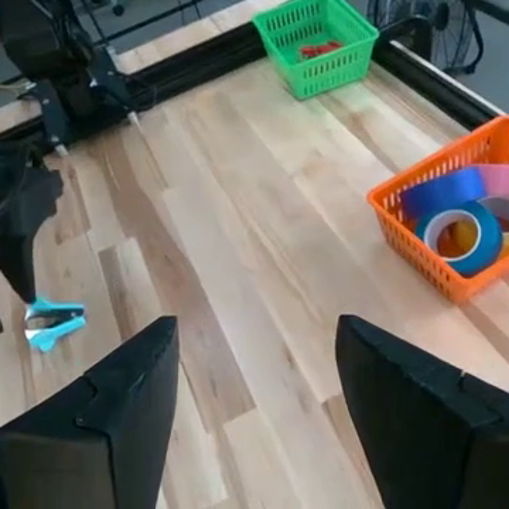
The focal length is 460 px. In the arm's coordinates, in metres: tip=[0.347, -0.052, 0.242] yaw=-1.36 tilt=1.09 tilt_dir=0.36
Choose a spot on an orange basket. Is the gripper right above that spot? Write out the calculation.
Orange basket: pixel (468, 212)
Where the gripper would land: below the picture
Error right in the picture ≈ 0.129 m
Error up in the picture ≈ 0.194 m
Picture right, in the arm's axes = (cos(yaw), sin(yaw)) = (cos(-1.36), sin(-1.36)) = (0.209, -0.978)
Picture up, in the arm's axes = (-sin(yaw), cos(yaw)) = (0.978, 0.209)
Move = error right × picture right + error up × picture up = 0.129 × (0.209, -0.978) + 0.194 × (0.978, 0.209) = (0.217, -0.086) m
Target = tip + move = (0.347, -0.052) + (0.217, -0.086) = (0.564, -0.138) m
Distance to move = √(0.217² + (-0.086)²) = 0.233 m
Lined up (within 0.02 m)? 0.233 ≥ 0.02, so no
